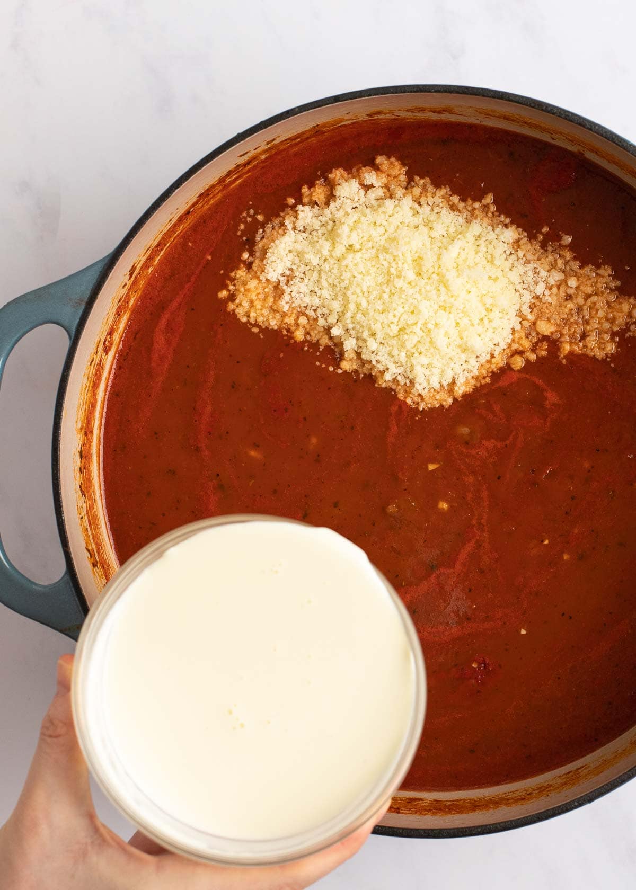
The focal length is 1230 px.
- Determine whether the white cream in jar at pixel (251,684) is wider than 120 millimetres.
[A] No
[B] Yes
- A
- How wide is the glass jar at pixel (144,803) where the fingers would close on it?
[A] 101 millimetres
[B] 188 millimetres
- A
- What distance separates the grated parmesan cheese from the camera?
[A] 208 millimetres
[B] 304 millimetres
[C] 445 millimetres
- C
- how long is the grated parmesan cheese actually, not in the image
[A] 143 millimetres
[B] 57 millimetres
[C] 90 millimetres
- A
- Any idea how far the grated parmesan cheese at pixel (416,285) is from the white cream in jar at pixel (251,684)?
[A] 168 millimetres
[B] 93 millimetres
- A
